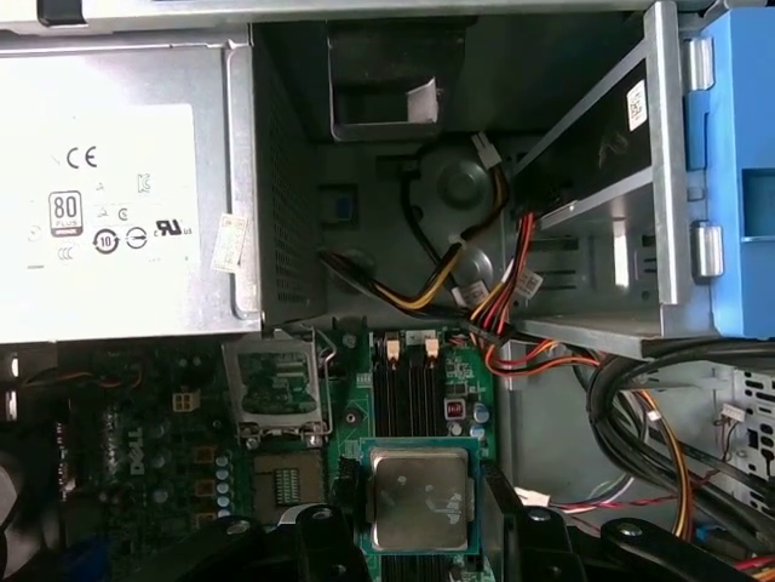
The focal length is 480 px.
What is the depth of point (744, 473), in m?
0.262
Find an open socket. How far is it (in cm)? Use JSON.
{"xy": [287, 481], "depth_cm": 26.5}
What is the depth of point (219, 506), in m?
0.259
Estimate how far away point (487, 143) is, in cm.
26.4
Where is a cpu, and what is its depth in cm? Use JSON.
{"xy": [420, 495], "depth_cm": 14.5}
